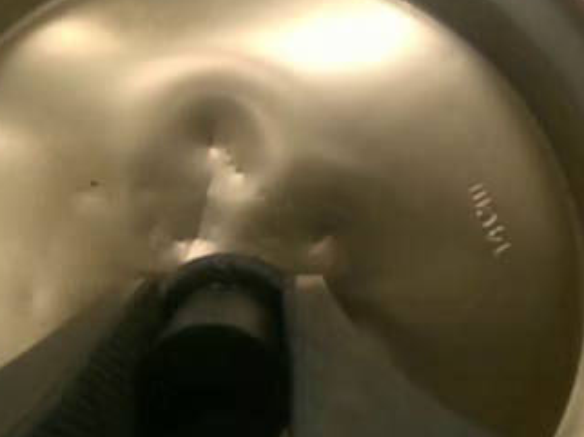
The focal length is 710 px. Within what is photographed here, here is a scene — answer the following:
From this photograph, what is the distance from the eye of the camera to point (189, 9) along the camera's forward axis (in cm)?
14.9

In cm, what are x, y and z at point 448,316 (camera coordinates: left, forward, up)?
(-3.4, 15.4, -2.1)

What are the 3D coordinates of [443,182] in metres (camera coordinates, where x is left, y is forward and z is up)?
(-0.032, 0.151, 0.008)

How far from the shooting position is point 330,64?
0.148m

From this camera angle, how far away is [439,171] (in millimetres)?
150

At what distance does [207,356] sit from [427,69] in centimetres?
7.7

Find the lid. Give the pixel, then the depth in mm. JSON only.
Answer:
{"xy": [441, 77], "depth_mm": 149}

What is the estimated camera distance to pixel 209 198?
152 millimetres

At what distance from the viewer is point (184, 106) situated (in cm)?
14.8

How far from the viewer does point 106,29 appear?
0.149m

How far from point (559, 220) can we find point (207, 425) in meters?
0.085

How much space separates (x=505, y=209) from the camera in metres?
0.151

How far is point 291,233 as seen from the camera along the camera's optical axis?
15.2 cm

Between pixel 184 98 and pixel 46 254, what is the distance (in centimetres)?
4.5

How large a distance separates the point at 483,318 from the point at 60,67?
0.347 feet
